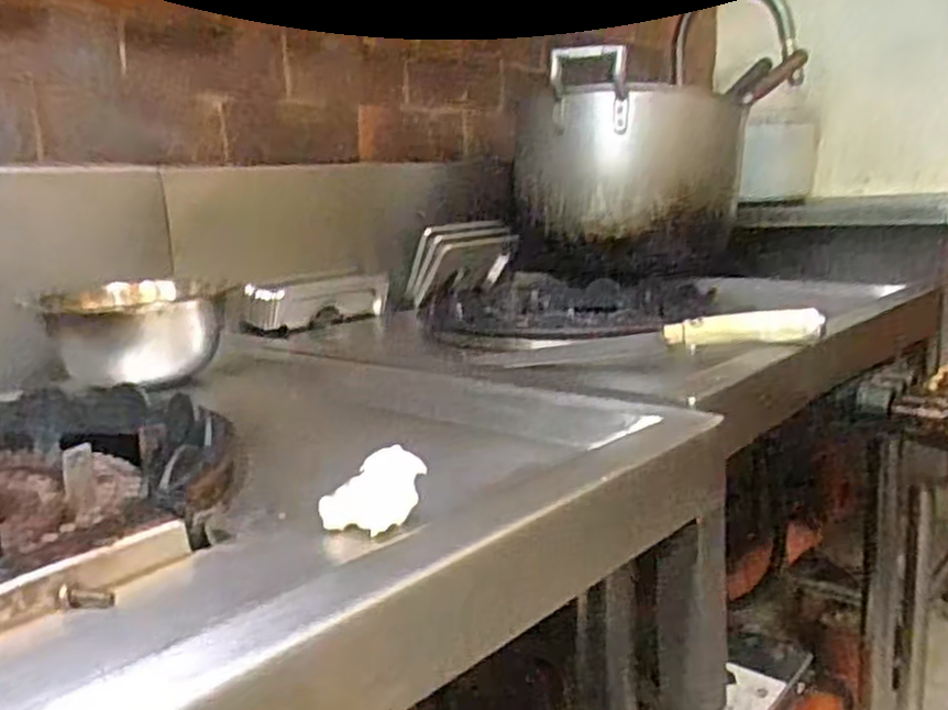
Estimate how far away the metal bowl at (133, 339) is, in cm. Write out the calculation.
Endpoints: (43, 323), (224, 323)
Real span ≈ 15.7 cm
Apparent span = 224 - 43 = 181 px
Focal length ≈ 820 px
Distance = focal length * real span / apparent span = 820 * 15.7 / 181 = 71.1 cm
